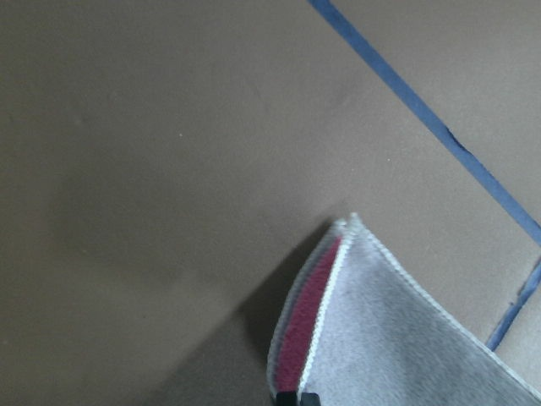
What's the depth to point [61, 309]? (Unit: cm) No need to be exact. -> ~18 cm.
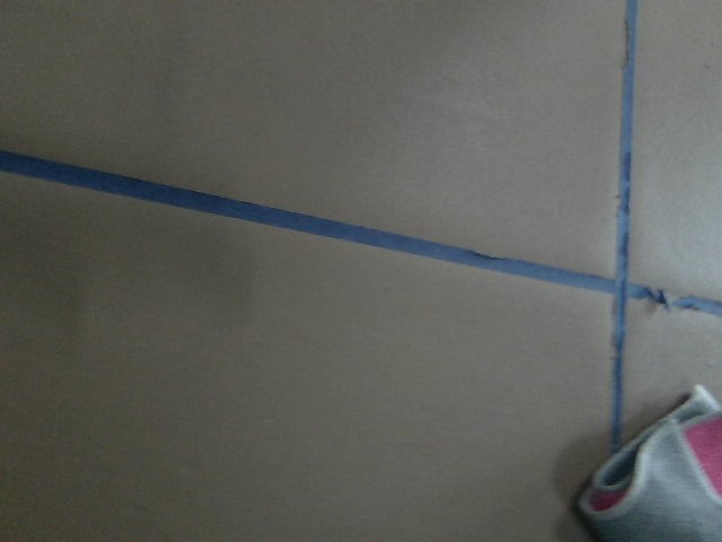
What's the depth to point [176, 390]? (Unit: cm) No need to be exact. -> ~27 cm.
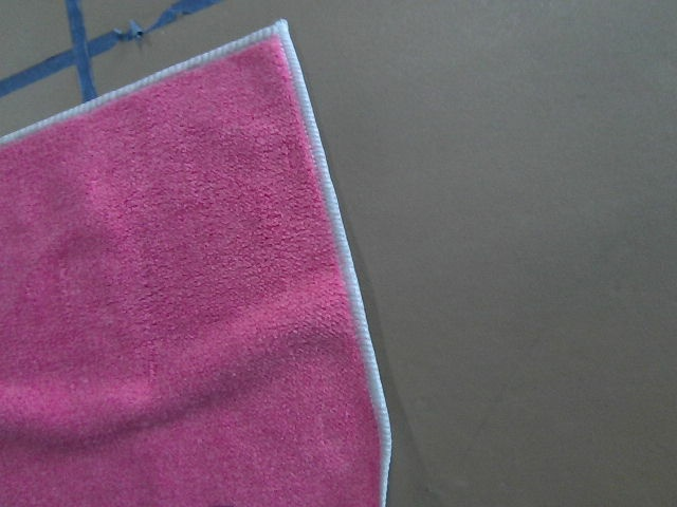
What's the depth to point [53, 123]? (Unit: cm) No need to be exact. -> ~28 cm.
